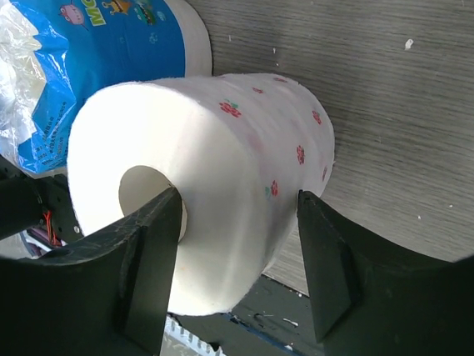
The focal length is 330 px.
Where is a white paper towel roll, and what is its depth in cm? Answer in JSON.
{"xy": [238, 141], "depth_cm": 11.4}
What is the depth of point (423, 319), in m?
0.051
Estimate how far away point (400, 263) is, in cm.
6.8
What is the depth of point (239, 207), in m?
0.119
